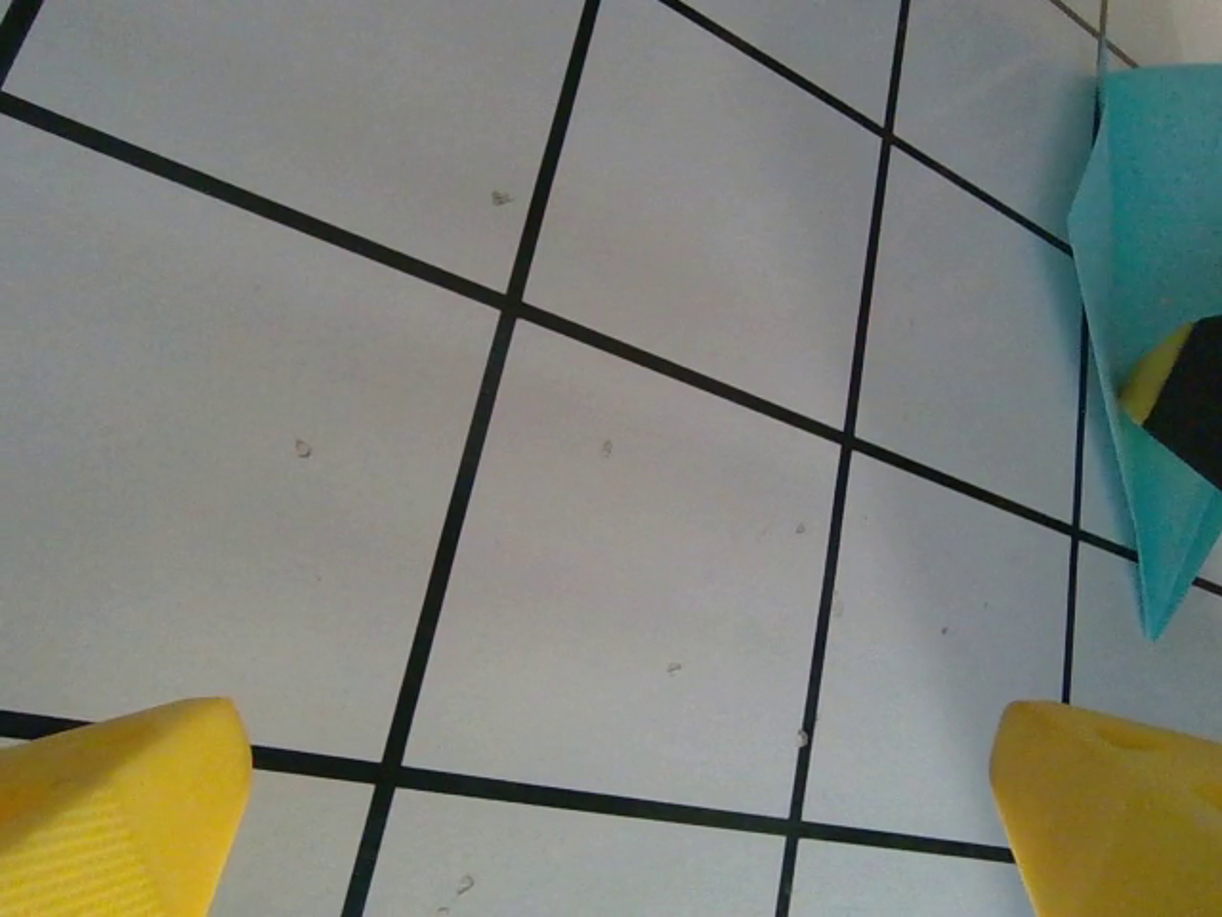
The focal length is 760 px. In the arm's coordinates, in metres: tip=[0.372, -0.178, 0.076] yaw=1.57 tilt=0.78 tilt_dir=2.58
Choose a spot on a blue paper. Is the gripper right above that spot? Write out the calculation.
Blue paper: pixel (1148, 209)
Where the gripper would land: (460, 684)
Gap right in the picture: about 0.247 m
Gap up in the picture: about 0.159 m
Picture right, in the arm's axes = (cos(yaw), sin(yaw)) = (cos(1.57), sin(1.57)) = (0.001, 1.000)
Picture up, in the arm's axes = (-sin(yaw), cos(yaw)) = (-1.000, 0.001)
Move = gap right * picture right + gap up * picture up = 0.247 * (0.001, 1.000) + 0.159 * (-1.000, 0.001) = (-0.159, 0.247) m
Goal = tip + move = (0.372, -0.178) + (-0.159, 0.247) = (0.213, 0.069) m
Length of the move = sqrt((-0.159)^2 + 0.247^2) = 0.294 m
Lined up (within 0.02 m)? 0.294 >= 0.02, so no
